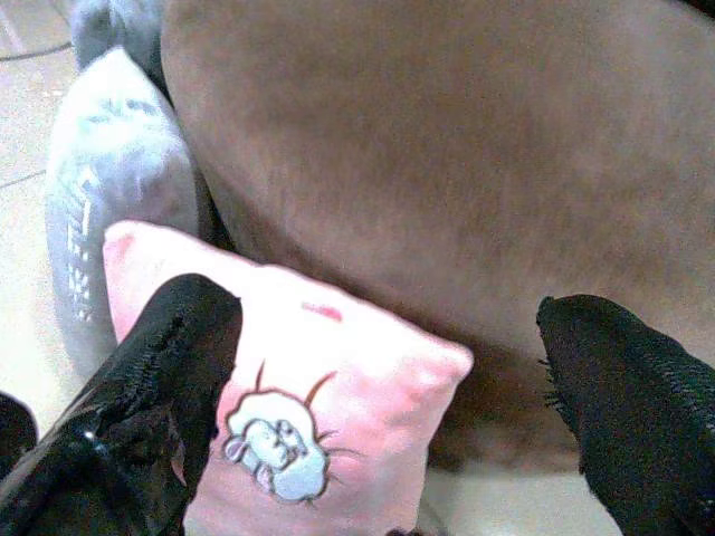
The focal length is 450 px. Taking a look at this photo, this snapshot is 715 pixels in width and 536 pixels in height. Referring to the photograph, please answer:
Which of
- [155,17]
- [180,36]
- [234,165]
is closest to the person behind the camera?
[234,165]

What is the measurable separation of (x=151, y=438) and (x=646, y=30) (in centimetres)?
46.9

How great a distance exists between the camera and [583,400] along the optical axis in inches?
3.36

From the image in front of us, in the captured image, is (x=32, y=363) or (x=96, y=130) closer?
(x=96, y=130)

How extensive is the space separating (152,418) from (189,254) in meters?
0.255

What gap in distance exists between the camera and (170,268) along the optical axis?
297 mm

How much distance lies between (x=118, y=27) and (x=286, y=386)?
17.32 inches

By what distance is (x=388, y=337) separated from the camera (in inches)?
9.59

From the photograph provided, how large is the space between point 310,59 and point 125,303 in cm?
21.5

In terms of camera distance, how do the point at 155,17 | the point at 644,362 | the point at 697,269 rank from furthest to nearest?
the point at 155,17 > the point at 697,269 > the point at 644,362

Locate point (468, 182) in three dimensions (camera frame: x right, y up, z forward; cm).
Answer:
(6.3, 4.5, 25.6)

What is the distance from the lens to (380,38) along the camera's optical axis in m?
0.335

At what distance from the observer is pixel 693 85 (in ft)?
1.073

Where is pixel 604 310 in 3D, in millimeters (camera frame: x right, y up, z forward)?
(47, -9, 86)

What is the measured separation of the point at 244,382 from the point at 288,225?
0.096 meters

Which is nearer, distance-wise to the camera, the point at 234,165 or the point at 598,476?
the point at 598,476

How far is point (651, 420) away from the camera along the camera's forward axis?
0.067 metres

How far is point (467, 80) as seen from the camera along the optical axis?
0.997 feet

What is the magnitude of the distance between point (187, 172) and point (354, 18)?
6.97 inches

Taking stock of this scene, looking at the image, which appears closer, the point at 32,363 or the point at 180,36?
the point at 180,36

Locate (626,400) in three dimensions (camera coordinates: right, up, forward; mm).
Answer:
(43, -22, 73)

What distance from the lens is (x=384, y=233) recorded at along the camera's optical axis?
9.81 inches

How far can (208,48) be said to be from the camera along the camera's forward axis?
14.22 inches
